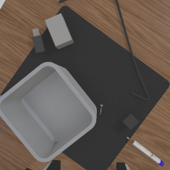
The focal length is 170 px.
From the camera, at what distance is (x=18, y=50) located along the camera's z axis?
0.358 metres

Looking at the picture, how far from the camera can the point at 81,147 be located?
1.144 feet

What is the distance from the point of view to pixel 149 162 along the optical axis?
1.110ft

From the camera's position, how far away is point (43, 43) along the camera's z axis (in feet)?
1.129

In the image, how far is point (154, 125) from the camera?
0.337 meters

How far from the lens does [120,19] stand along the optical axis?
340 millimetres

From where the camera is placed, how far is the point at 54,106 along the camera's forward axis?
0.349m
